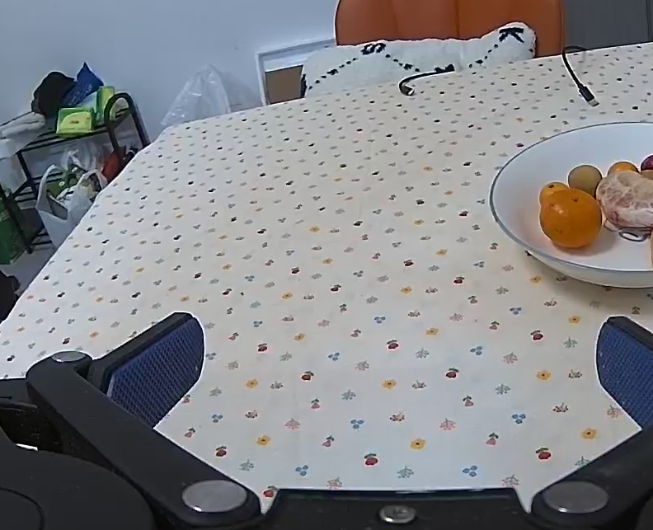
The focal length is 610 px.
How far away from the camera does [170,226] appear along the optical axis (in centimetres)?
60.3

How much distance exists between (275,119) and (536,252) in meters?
0.503

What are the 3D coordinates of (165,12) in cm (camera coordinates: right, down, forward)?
(-58.0, -85.3, 196.5)

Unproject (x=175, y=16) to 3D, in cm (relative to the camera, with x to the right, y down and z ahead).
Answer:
(-54.3, -83.8, 197.1)

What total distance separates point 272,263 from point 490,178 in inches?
8.04

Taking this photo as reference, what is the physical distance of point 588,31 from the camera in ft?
6.017

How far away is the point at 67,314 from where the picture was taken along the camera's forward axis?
51.1cm

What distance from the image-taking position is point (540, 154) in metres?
0.468

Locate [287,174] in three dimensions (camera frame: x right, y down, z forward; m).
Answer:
(-0.041, -0.094, 0.638)

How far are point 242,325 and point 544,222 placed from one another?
0.735ft

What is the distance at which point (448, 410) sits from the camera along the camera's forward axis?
333mm

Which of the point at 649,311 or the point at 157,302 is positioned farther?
the point at 157,302

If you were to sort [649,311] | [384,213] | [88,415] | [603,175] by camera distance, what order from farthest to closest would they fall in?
1. [384,213]
2. [603,175]
3. [649,311]
4. [88,415]

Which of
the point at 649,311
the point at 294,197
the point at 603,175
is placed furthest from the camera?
the point at 294,197

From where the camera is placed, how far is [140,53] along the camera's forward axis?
2060mm

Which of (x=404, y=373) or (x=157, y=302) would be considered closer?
(x=404, y=373)

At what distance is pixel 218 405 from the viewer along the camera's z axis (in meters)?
0.382

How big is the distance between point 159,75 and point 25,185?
2.423 ft

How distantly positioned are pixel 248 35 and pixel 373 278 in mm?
1752

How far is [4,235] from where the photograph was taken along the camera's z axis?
7.551 feet

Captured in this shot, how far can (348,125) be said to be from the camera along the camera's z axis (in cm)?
70.5

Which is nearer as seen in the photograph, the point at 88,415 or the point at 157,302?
the point at 88,415

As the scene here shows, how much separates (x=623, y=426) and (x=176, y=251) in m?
0.405
